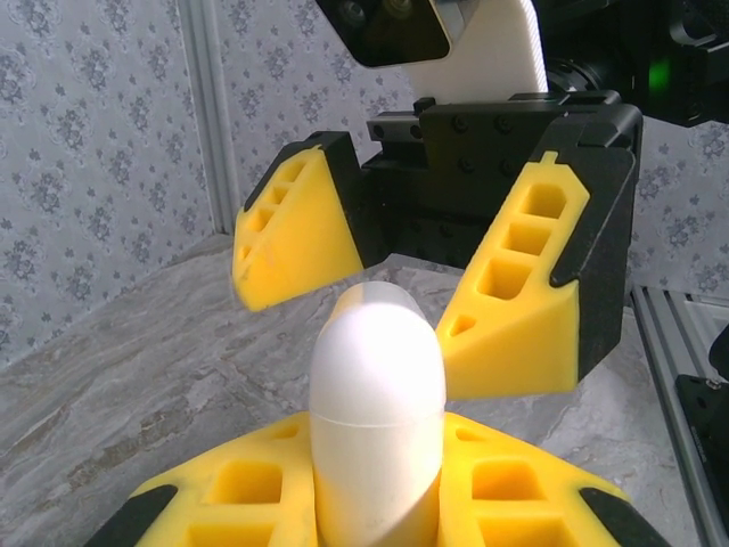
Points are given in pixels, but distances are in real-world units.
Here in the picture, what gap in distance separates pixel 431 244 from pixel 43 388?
500 millimetres

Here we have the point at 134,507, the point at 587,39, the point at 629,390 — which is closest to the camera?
the point at 134,507

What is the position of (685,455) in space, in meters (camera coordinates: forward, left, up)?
(0.421, -0.300, -0.172)

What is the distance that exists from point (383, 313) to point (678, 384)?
0.560m

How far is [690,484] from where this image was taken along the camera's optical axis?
0.395 m

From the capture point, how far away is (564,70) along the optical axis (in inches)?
7.12

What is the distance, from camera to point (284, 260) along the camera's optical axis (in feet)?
0.540

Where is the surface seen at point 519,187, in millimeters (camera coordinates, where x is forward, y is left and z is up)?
(114, -38, 22)

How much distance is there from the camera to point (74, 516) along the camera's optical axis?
35.9 centimetres

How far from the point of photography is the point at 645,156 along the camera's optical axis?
23.98 inches

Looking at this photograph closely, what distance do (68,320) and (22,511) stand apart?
11.80 inches

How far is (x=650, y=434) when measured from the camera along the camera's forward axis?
44.0cm

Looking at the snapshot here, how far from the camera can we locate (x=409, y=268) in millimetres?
728

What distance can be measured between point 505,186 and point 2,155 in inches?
22.78

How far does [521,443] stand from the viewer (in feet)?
0.242

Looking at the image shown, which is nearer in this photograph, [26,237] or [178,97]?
[26,237]

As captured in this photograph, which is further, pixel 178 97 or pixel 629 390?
pixel 178 97

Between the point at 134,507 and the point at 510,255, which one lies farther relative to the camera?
the point at 510,255

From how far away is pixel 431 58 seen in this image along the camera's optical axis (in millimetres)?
142

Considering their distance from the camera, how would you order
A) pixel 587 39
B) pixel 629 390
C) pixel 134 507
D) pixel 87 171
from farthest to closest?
1. pixel 87 171
2. pixel 629 390
3. pixel 587 39
4. pixel 134 507

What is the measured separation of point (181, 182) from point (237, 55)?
23.2 centimetres

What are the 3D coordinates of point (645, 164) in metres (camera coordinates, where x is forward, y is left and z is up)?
(0.613, -0.381, 0.152)

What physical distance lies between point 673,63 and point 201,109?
745mm
